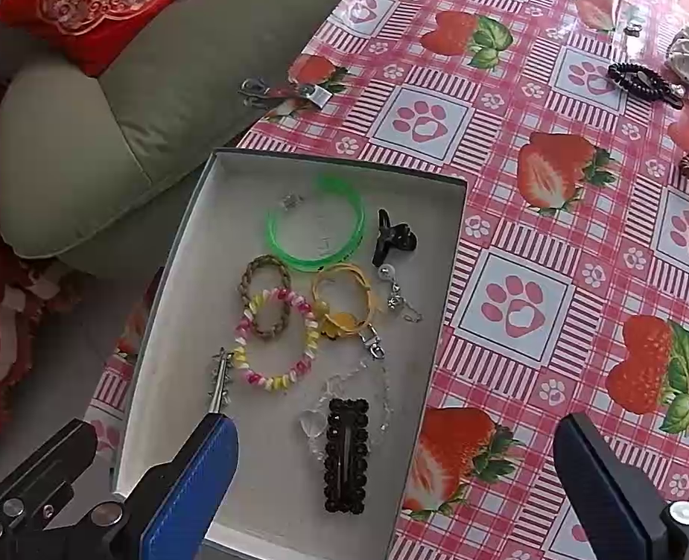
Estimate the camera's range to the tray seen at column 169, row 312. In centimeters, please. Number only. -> 35.0
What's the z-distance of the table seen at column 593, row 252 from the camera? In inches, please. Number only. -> 12.5
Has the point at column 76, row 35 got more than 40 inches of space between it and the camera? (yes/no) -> no
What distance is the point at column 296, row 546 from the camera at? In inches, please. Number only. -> 11.5
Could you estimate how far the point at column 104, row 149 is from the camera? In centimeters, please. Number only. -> 58.4
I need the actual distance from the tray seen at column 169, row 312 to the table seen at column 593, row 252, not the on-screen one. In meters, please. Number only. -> 0.338
